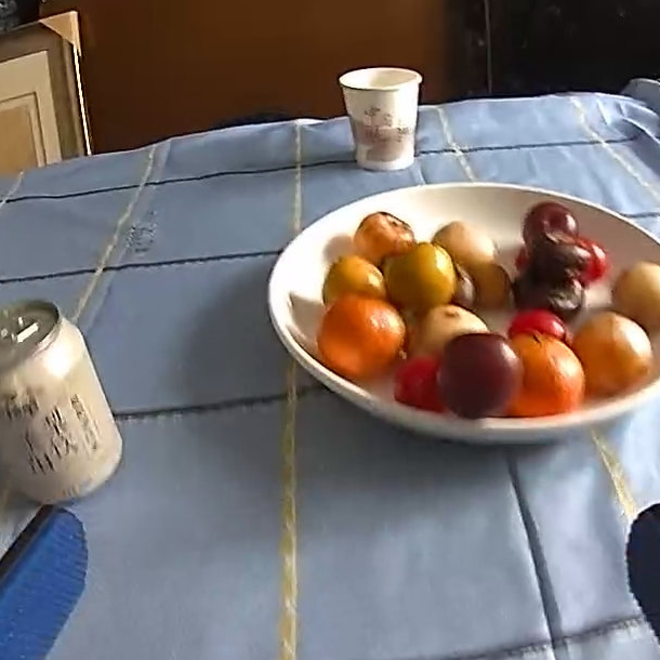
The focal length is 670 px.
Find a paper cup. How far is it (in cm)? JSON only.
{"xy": [382, 119], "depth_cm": 57.1}
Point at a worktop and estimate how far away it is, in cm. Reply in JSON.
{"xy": [366, 644], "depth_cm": 24.2}
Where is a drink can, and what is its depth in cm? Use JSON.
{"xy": [43, 403], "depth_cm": 27.2}
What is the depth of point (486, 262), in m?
0.403
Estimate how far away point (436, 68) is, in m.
1.353
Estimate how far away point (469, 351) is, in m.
0.281
